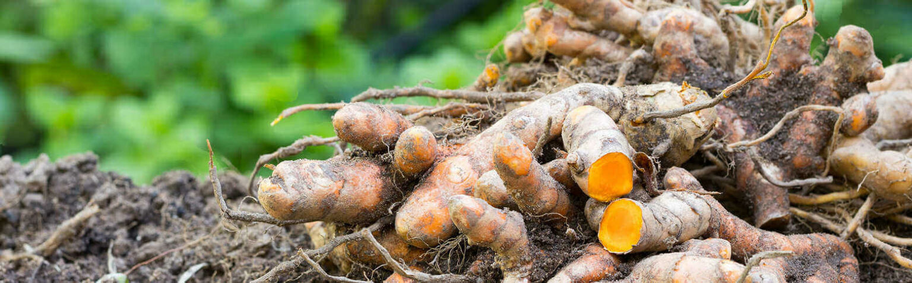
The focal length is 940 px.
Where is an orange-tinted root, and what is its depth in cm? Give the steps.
Location: (480, 161)
Edge pixels: (396, 230), (607, 86)
Size in the image = sqrt((607 - 396)^2 + (230 - 86)^2) = 255 px
Real size ≈ 10.0 cm
Depth = focal length * real size / size in the image = 940 * 10.0 / 255 = 36.9 cm
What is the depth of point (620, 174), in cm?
32.8
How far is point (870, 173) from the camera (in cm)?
38.9
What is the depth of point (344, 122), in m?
0.358
